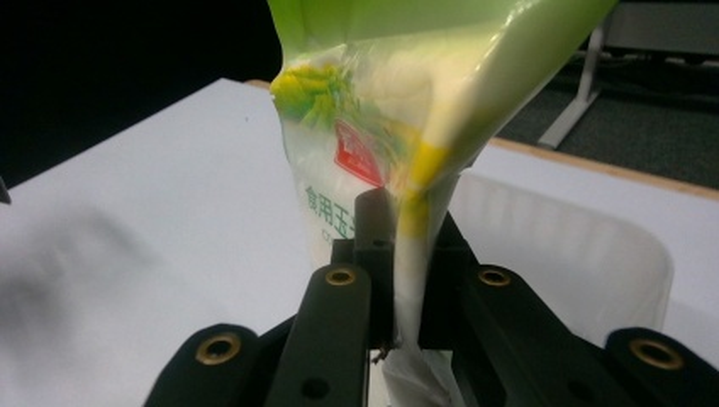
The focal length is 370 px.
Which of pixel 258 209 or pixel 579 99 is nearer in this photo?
pixel 258 209

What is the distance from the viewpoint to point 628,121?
1446 mm

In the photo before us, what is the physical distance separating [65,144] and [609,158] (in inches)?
62.30

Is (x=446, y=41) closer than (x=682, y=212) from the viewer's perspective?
Yes

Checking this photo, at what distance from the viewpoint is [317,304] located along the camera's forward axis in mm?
65

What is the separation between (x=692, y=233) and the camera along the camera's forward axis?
10.96 inches

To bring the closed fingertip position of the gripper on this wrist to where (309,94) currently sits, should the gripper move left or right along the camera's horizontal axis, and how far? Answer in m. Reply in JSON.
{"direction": "left", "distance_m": 0.026}

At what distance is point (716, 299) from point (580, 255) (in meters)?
0.114

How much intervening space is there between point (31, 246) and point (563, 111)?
69.36 inches

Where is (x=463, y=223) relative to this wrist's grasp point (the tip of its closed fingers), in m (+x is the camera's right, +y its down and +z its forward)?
(0.064, 0.007, 0.145)

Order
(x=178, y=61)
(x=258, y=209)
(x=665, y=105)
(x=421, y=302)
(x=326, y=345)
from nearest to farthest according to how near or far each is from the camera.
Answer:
(x=326, y=345), (x=421, y=302), (x=258, y=209), (x=178, y=61), (x=665, y=105)

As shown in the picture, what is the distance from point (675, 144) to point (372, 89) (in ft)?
5.473

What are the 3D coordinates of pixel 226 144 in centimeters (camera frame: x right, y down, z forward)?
(-18.5, -8.1, 51.4)

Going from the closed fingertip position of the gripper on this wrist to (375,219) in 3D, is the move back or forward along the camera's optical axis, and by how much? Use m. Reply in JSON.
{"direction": "back", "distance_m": 0.019}

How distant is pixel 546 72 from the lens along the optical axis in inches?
2.22

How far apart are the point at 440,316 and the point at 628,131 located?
169.9 centimetres

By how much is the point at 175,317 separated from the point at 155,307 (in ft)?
0.090

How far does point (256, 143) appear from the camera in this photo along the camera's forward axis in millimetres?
501

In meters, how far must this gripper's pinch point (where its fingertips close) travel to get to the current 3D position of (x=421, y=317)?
0.038

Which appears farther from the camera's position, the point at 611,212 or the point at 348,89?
the point at 611,212

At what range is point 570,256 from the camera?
0.714 feet

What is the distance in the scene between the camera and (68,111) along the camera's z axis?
2.285 ft

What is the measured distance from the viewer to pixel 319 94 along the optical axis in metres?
0.125

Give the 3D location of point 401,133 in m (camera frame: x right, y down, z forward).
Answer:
(0.009, -0.015, 0.081)

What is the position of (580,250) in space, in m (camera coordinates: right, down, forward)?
(0.127, 0.027, 0.210)

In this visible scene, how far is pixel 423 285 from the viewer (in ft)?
0.247

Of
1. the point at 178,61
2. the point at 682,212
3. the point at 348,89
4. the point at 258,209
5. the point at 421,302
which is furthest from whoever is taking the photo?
the point at 178,61
